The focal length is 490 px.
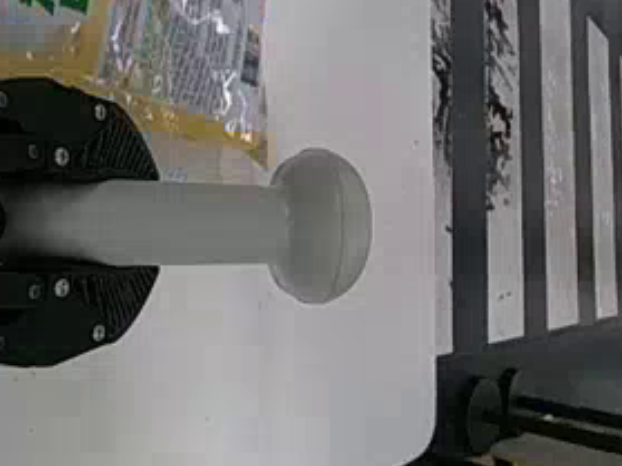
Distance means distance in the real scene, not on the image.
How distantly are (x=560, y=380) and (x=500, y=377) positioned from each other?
2.725ft

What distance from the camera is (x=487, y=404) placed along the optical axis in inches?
83.39

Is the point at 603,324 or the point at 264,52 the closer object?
the point at 264,52

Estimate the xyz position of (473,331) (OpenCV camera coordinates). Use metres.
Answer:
(0.715, 0.431, 2.139)

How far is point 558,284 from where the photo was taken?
290.0 centimetres

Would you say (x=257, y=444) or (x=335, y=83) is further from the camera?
(x=335, y=83)

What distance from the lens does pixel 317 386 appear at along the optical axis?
15.59 inches

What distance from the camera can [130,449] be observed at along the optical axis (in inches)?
11.30

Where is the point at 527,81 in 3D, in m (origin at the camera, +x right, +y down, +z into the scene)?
(1.214, -0.854, 2.683)

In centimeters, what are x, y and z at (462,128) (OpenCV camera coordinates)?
(67.3, -46.7, 213.6)

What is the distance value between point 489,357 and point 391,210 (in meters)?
2.013

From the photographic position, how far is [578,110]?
3.306 m

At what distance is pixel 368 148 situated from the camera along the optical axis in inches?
17.78

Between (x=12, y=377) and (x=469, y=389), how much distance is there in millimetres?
2127

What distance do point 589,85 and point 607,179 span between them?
0.750m

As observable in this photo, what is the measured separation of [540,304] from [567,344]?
1.583 ft

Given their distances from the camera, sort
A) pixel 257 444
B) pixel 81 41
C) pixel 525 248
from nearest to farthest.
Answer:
pixel 81 41 < pixel 257 444 < pixel 525 248

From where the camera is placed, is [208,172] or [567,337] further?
[567,337]

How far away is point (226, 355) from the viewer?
336 mm

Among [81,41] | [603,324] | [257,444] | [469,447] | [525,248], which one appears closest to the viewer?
[81,41]

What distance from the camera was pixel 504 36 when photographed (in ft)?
8.183

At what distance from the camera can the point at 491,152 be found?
7.655 ft

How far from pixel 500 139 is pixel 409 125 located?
211.6 centimetres
